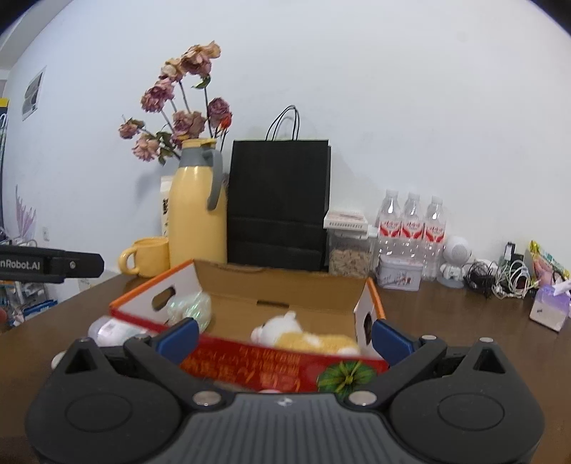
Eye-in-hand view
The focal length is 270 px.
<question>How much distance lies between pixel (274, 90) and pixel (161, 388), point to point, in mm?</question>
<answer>794</answer>
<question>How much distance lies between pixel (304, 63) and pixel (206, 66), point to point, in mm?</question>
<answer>335</answer>
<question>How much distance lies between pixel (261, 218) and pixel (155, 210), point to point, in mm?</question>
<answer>454</answer>
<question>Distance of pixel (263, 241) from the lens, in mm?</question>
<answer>659</answer>
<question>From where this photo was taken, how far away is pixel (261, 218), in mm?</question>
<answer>652</answer>
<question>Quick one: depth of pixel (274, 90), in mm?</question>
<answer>659</answer>
